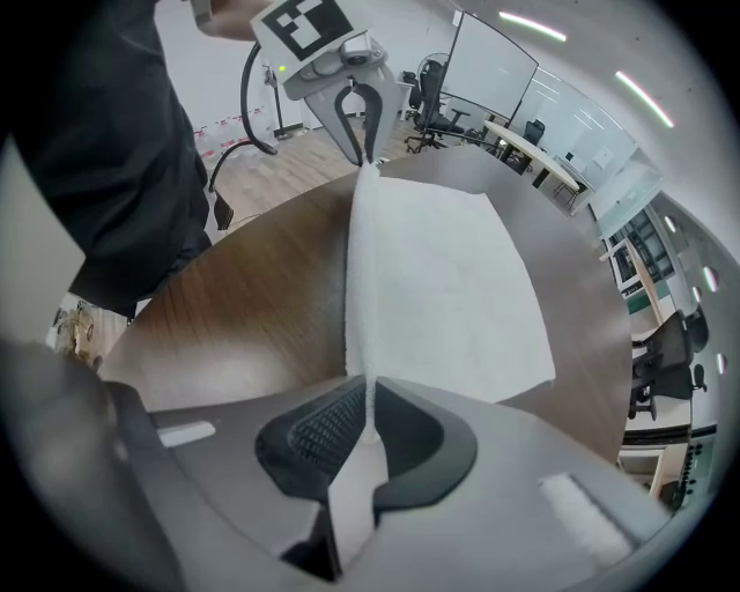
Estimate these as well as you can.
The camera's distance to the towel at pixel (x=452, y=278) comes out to 6.9 inches.
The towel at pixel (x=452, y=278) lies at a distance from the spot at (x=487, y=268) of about 2.3 inches.
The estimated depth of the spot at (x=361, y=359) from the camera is 5.1 inches.
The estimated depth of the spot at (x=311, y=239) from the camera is 6.9 inches.
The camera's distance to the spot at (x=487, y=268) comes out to 7.5 inches.
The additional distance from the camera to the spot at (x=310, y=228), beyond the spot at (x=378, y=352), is 1.8 inches.
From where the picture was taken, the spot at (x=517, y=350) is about 5.9 inches away.
